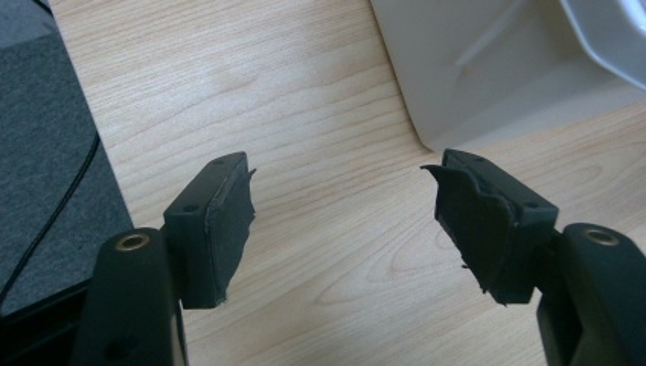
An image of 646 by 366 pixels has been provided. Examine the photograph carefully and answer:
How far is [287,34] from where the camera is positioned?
0.20 meters

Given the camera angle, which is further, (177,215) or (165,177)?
(165,177)

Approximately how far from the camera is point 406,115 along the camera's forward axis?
0.672ft

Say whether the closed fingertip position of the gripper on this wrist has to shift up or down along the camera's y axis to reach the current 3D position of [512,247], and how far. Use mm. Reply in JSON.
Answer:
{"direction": "down", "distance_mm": 20}

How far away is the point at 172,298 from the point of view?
6.0 centimetres

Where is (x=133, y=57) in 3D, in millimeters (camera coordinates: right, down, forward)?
(-109, -72, 188)

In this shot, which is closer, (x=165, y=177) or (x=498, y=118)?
(x=498, y=118)

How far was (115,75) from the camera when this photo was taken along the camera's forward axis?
7.29 inches

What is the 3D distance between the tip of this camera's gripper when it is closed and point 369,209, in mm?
91

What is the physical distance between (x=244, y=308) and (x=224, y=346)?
21mm

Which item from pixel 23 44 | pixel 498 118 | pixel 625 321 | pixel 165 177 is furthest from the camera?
pixel 23 44

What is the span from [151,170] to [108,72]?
0.06 meters

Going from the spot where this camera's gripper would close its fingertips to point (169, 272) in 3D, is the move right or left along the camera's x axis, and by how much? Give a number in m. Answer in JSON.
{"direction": "left", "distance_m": 0.036}

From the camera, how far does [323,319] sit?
0.18 metres

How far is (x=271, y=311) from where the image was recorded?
178 millimetres

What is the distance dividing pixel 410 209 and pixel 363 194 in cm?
3.0

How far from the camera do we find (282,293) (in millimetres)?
180

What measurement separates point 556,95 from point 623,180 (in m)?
0.17

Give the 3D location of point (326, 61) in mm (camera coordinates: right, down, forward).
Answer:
(2, -75, 204)

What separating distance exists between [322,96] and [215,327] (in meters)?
0.14

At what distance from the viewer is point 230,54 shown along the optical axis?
7.72 inches

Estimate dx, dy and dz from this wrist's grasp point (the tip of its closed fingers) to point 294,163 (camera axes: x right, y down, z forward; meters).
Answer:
(-0.021, -0.007, 0.084)

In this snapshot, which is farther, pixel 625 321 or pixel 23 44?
pixel 23 44

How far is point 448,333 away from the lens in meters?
0.19

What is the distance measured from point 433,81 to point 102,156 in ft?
2.99

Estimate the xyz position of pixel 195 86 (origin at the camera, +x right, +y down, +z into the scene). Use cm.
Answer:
(-7.4, -5.6, 19.1)

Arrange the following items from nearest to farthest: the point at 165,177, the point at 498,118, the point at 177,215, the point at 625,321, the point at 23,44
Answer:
the point at 625,321 → the point at 177,215 → the point at 498,118 → the point at 165,177 → the point at 23,44
